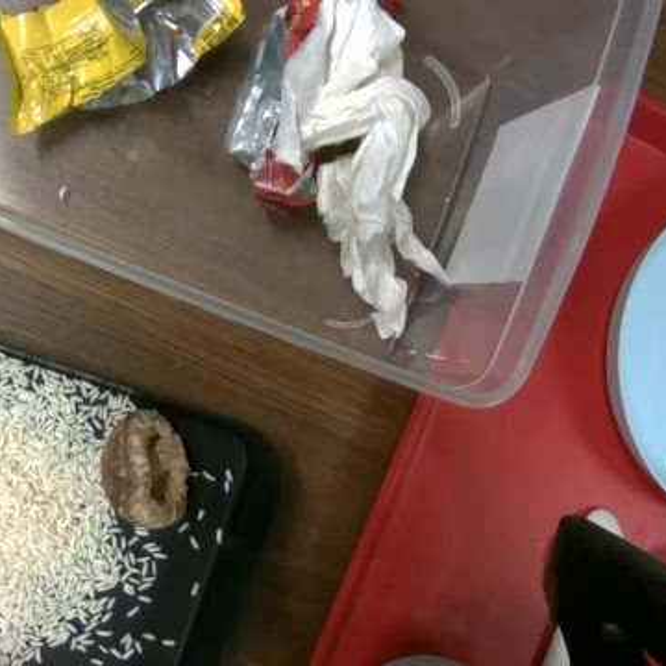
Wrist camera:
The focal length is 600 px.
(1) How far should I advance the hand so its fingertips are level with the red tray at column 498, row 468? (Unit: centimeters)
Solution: Only counting the approach direction, the red tray at column 498, row 468 is forward of the fingertip plane by 17.5 cm.
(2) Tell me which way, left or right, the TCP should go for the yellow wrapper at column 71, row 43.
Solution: For alignment with the yellow wrapper at column 71, row 43, the direction of travel is left.
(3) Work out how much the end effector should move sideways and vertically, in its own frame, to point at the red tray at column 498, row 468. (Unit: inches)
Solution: In the gripper frame, pointing the fingers straight at the red tray at column 498, row 468 calls for a shift of 4.8 in to the right and 4.9 in down.
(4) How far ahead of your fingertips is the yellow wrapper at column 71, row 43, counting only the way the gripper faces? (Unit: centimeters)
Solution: In the pointing direction, the distance still to close between the jaws and the yellow wrapper at column 71, row 43 is 20.8 cm.
